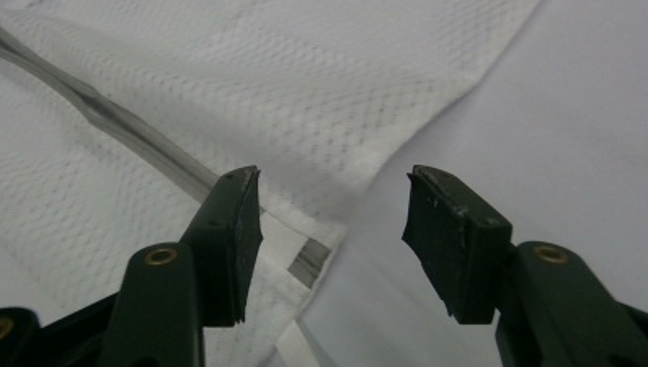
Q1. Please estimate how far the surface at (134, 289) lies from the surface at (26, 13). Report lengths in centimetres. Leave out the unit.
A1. 28.6

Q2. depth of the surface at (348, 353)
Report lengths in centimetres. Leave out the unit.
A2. 13.2

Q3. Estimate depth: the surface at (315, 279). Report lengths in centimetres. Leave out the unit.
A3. 14.3

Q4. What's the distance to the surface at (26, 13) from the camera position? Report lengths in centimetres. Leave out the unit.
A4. 24.1

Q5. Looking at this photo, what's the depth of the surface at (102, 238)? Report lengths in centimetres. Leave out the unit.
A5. 16.5

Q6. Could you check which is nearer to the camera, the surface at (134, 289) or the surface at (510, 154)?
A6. surface at (134, 289)

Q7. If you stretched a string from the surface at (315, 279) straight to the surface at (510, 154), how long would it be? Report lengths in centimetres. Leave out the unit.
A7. 10.2

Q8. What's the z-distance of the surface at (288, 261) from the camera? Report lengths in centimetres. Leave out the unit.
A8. 14.8

